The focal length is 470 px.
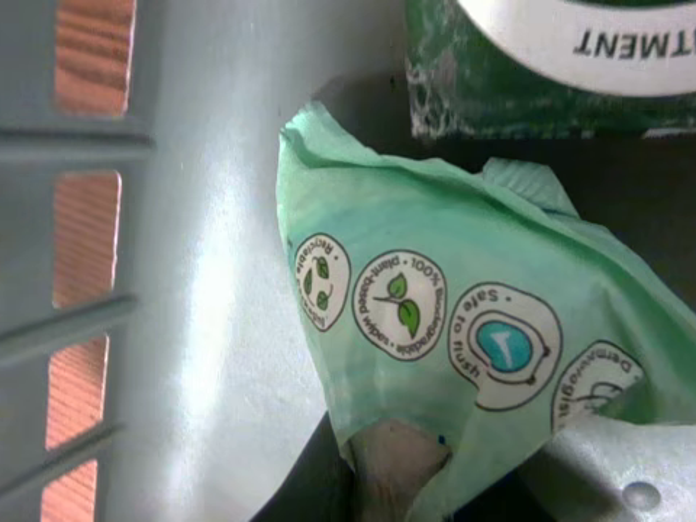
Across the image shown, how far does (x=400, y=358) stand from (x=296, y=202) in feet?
0.104

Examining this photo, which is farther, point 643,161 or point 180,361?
point 180,361

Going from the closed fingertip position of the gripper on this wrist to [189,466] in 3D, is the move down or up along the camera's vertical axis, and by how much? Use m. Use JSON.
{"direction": "down", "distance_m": 0.020}

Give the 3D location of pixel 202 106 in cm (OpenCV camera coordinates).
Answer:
(-2.8, -3.0, 9.3)

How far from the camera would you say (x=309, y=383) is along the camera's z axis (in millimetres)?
109

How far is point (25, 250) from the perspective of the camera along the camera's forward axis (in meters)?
0.085

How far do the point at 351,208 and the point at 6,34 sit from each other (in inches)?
2.11

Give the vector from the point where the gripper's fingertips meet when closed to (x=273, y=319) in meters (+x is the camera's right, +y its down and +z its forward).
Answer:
(-0.025, -0.021, 0.012)

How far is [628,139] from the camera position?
7.3 cm

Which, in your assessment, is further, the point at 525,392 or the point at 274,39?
the point at 274,39

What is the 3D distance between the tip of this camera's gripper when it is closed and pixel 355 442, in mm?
26

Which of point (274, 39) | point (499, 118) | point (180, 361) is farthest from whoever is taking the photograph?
point (180, 361)

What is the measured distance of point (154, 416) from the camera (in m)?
0.123

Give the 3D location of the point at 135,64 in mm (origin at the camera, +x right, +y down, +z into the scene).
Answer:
(-38, -36, 89)

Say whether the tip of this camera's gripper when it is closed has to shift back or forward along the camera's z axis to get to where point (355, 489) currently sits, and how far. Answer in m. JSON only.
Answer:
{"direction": "back", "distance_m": 0.029}

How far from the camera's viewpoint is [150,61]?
90 mm

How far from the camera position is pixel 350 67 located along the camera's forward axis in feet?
0.274

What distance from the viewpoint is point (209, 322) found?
11.1 centimetres

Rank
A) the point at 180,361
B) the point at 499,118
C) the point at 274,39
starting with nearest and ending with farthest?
the point at 499,118 → the point at 274,39 → the point at 180,361

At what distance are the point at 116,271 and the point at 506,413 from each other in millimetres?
86

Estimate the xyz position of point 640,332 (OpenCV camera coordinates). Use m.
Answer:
(0.043, 0.010, 0.064)

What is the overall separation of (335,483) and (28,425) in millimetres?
74

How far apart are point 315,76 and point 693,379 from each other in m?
0.080

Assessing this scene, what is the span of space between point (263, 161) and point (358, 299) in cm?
3.9

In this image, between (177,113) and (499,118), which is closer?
(499,118)

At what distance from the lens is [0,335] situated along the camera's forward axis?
0.288 ft

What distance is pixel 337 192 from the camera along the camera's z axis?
78 mm
